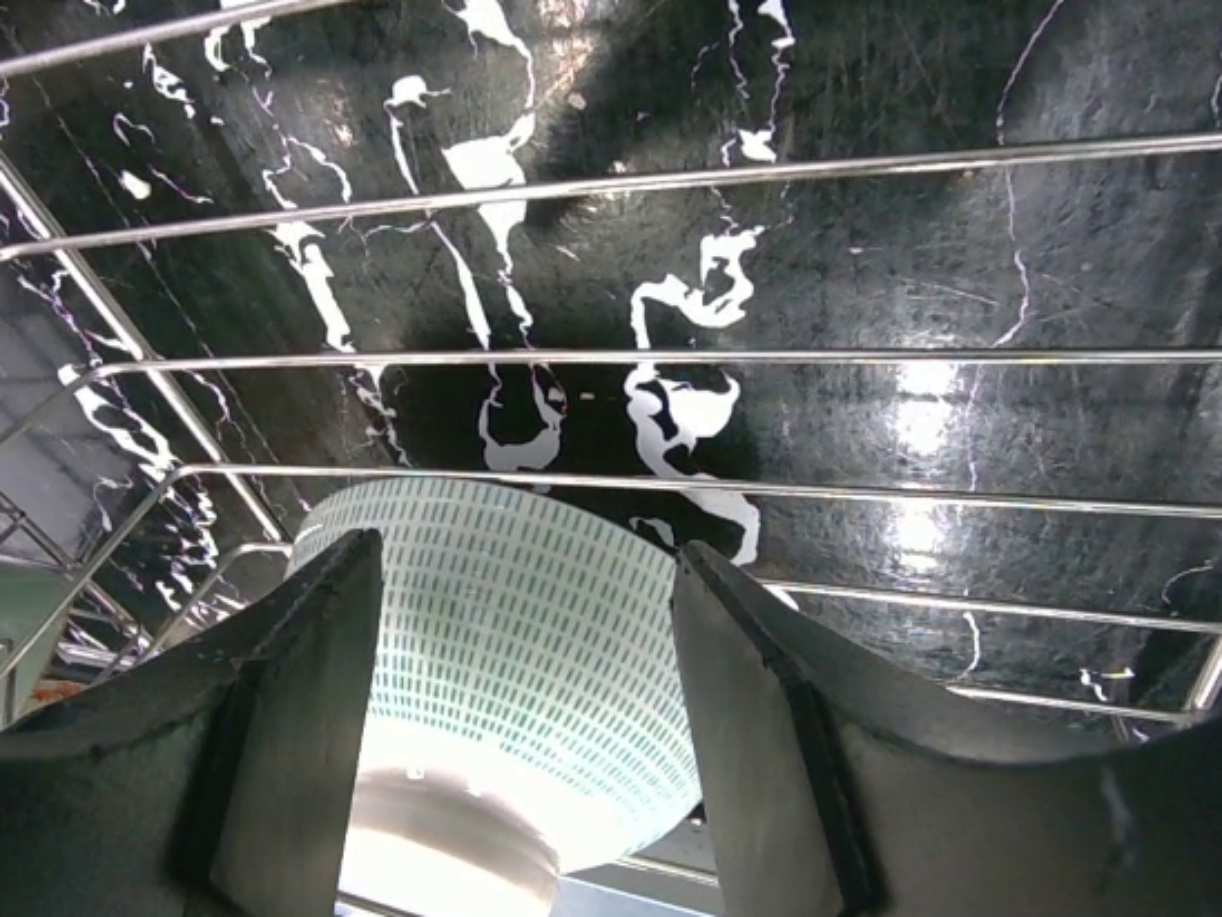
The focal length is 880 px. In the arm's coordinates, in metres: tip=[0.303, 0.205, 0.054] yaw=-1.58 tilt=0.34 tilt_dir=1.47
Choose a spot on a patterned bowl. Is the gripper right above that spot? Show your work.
Patterned bowl: at (525, 759)
Spot straight below the gripper: (597, 375)
Error right in the picture ≈ 0.007 m (measured in the arm's xy plane; from this camera angle, the point appears left of the landing spot)
Error up in the picture ≈ -0.040 m
Picture right, in the arm's axes = (cos(yaw), sin(yaw)) = (cos(-1.58), sin(-1.58)) = (-0.009, -1.000)
Picture up, in the arm's axes = (-sin(yaw), cos(yaw)) = (1.000, -0.009)
Move = error right × picture right + error up × picture up = 0.007 × (-0.009, -1.000) + (-0.040) × (1.000, -0.009) = (-0.040, -0.007) m
New position = tip + move = (0.303, 0.205) + (-0.040, -0.007) = (0.263, 0.198) m
Distance to move = √((-0.040)² + (-0.007)²) = 0.041 m
Lined up (within 0.02 m)? 0.041 ≥ 0.02, so no
